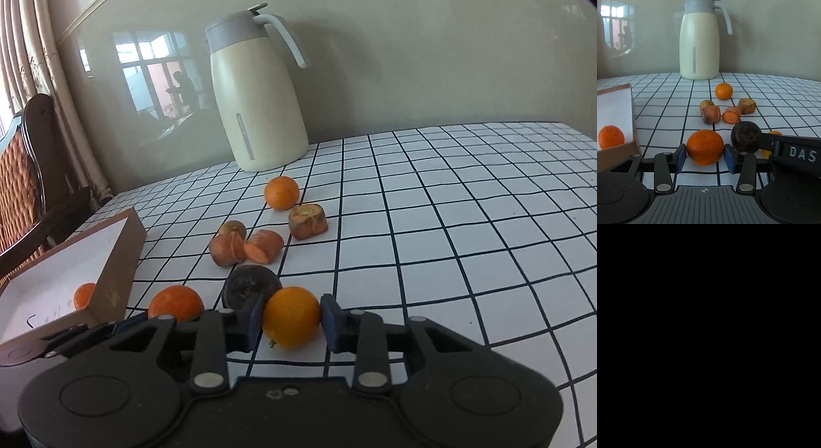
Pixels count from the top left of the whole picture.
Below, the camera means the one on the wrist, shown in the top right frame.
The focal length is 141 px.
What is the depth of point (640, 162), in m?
0.083
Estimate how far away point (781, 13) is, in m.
0.412
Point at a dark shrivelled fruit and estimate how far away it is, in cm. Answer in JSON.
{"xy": [746, 139], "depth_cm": 16.2}
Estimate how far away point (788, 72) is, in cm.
54.1
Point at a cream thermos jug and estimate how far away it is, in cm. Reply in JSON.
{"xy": [699, 40], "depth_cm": 36.7}
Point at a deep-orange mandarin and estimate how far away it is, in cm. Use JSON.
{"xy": [705, 147], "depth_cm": 12.8}
